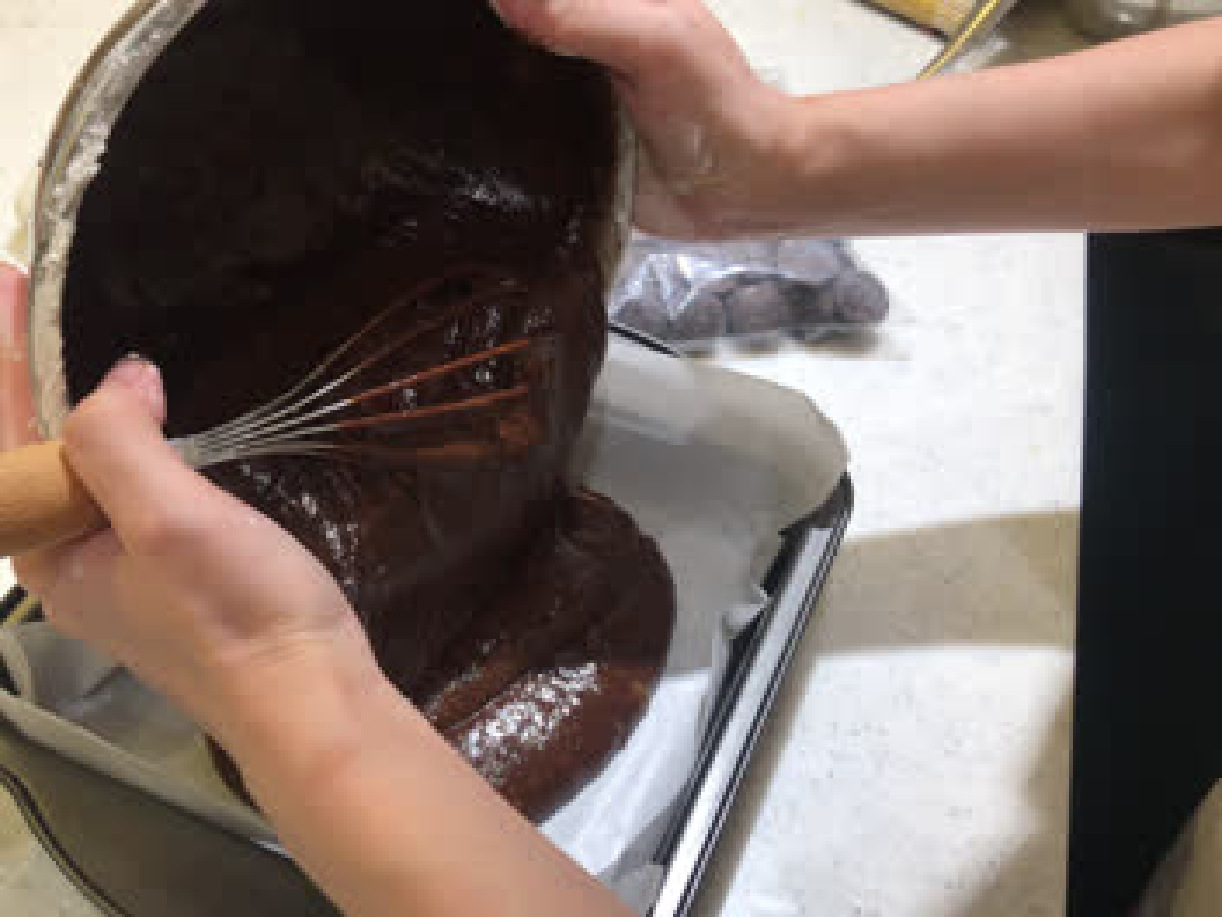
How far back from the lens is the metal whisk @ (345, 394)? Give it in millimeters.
424
